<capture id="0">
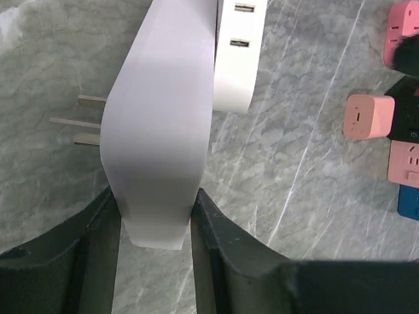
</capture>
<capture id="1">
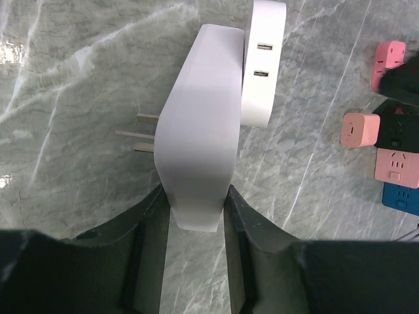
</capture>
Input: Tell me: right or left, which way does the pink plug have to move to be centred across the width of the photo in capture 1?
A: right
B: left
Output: B
